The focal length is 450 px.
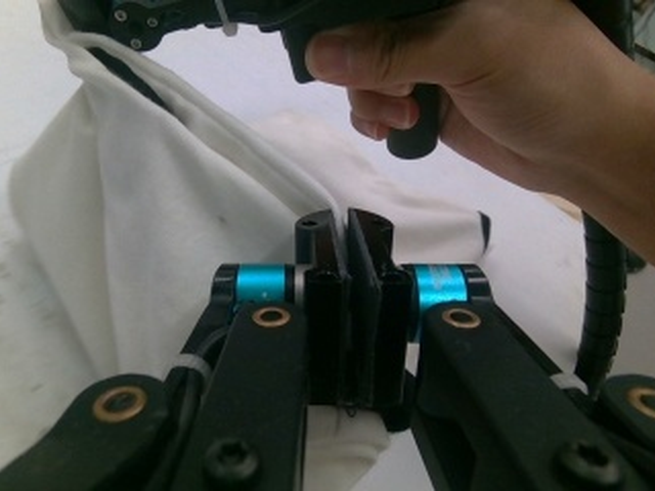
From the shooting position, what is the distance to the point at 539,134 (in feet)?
0.53

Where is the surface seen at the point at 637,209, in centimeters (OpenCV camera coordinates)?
(11.6, -1.3, 17.2)

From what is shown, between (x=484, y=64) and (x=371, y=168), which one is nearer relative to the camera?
(x=484, y=64)

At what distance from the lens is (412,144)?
211mm

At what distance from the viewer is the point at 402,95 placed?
0.19m

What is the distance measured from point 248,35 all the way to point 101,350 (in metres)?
0.35

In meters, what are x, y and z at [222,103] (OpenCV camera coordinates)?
(-0.079, -0.106, 0.328)

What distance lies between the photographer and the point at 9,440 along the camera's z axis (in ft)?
0.49

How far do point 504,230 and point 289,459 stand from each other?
1.074 feet

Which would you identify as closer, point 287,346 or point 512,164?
point 287,346

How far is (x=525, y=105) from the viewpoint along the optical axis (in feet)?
0.50

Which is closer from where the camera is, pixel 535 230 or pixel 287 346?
pixel 287 346

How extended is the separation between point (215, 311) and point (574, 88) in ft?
0.45

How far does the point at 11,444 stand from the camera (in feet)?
0.48

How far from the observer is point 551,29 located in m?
0.14

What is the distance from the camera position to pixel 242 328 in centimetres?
6.9

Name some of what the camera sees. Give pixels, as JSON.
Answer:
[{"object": "cloth", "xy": [134, 236]}]

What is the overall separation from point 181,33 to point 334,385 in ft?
1.24
